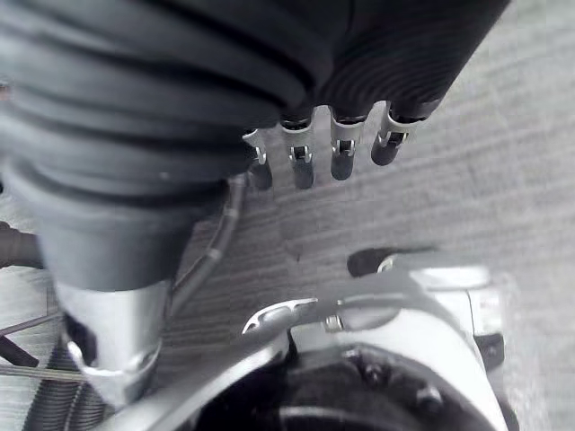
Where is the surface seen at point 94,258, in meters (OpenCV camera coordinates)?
(-0.055, 0.009, 0.081)

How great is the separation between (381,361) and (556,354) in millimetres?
546

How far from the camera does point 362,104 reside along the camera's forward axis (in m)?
0.09

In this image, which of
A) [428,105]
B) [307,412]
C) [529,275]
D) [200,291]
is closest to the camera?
[428,105]

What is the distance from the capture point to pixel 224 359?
0.544 feet

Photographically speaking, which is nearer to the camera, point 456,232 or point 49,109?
point 49,109

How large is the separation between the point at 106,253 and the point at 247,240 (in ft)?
2.10

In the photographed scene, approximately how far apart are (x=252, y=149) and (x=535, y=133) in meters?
0.66

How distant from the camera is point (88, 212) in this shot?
0.06m

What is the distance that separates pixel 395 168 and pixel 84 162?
2.027ft

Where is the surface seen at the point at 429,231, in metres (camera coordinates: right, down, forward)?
(0.303, 0.009, 0.556)

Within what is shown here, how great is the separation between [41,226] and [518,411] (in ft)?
2.39

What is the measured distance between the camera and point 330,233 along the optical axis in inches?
24.88

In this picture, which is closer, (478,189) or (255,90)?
(255,90)

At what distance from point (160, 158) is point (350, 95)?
0.06m

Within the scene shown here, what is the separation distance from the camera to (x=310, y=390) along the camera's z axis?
15.1cm

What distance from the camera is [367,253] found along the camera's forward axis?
597 mm

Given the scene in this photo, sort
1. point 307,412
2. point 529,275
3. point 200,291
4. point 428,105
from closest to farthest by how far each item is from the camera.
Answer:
1. point 428,105
2. point 307,412
3. point 529,275
4. point 200,291

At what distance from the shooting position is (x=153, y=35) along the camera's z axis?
0.05 metres

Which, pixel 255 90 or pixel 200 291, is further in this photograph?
pixel 200 291

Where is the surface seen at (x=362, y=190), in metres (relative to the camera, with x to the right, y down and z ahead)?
(0.184, -0.081, 0.611)

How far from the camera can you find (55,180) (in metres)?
0.06

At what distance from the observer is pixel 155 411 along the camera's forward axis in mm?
127
